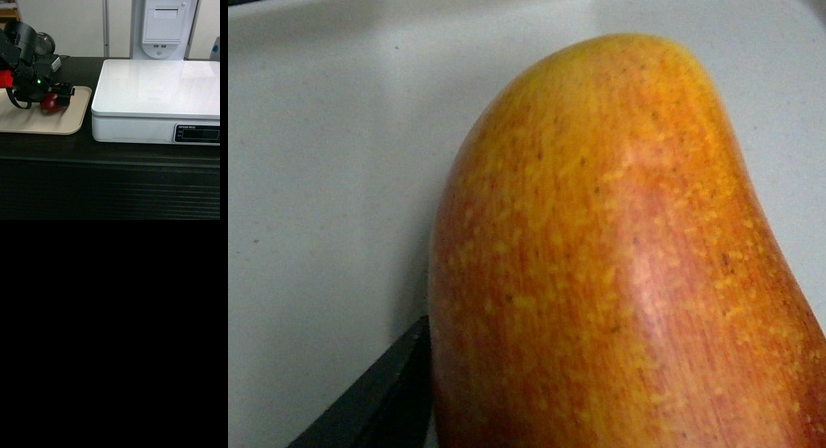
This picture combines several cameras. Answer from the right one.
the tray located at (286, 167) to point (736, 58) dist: 11.4 centimetres
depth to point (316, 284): 10.8 centimetres
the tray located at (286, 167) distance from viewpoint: 11.3 centimetres
